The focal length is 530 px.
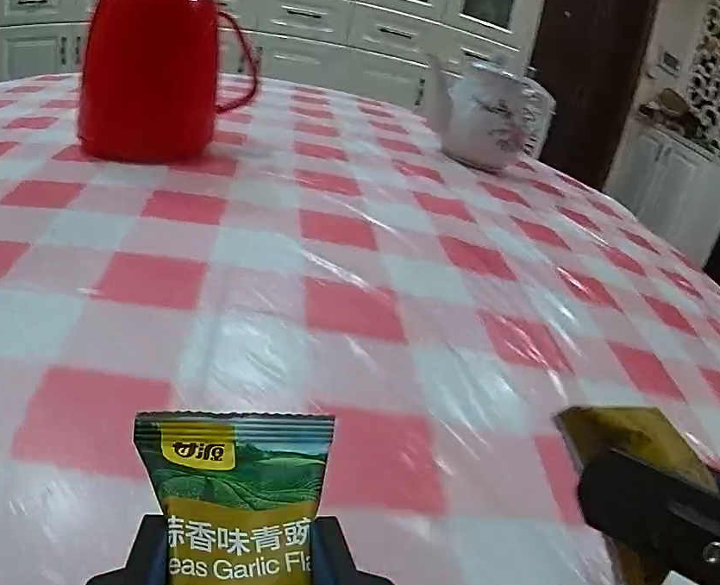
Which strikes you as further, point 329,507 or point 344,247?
point 344,247

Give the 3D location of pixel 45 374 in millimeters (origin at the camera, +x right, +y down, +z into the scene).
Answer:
(-132, 32, 194)

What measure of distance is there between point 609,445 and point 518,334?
0.727 ft

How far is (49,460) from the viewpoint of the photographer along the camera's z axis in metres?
0.159

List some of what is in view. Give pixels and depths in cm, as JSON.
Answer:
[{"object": "white floral teapot", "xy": [495, 116], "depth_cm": 66.0}, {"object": "red thermos jug", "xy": [152, 48], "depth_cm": 40.1}]

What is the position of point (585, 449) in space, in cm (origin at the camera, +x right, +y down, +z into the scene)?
(5.6, 3.4, 11.7)

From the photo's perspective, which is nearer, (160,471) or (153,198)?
(160,471)

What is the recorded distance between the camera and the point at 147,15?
0.389 metres

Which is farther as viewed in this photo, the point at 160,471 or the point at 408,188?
the point at 408,188

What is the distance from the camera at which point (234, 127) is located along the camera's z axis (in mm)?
614

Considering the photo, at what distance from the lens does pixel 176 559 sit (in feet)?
0.305

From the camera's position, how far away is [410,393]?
0.248 metres

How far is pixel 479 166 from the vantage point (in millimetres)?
699

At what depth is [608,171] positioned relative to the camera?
3461mm

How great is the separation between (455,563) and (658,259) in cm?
61.3

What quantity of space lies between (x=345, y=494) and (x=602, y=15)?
3770 millimetres

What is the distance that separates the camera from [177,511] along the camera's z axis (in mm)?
102

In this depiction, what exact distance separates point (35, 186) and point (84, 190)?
0.042 metres
